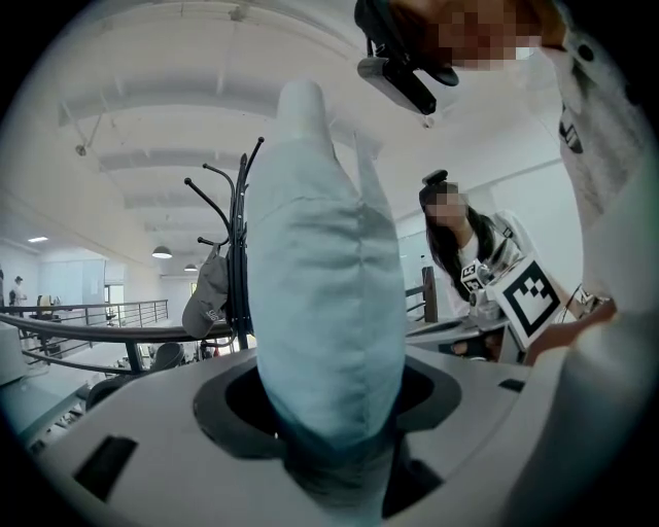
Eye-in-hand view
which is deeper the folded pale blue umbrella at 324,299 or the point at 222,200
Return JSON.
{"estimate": "point at 222,200"}

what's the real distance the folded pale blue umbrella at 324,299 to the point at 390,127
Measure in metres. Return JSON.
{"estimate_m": 3.5}

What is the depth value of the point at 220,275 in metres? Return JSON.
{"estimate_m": 0.4}

